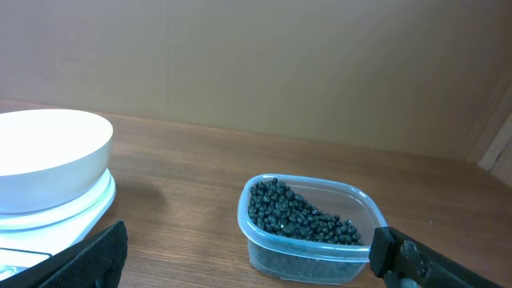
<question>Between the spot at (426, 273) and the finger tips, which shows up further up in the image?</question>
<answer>The finger tips.</answer>
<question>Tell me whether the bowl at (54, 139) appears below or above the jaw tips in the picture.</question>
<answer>Above.</answer>
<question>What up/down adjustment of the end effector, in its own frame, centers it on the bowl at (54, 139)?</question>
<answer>0.075 m down.</answer>
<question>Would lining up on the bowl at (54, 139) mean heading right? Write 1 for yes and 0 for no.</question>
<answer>0</answer>
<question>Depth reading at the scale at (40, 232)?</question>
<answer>0.273 m.</answer>
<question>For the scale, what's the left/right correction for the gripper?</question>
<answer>0.227 m to the left.</answer>
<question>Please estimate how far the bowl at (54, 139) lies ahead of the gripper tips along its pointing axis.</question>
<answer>0.259 m.</answer>
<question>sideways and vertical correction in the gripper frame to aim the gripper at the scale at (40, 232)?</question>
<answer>0.227 m to the left and 0.128 m down.</answer>
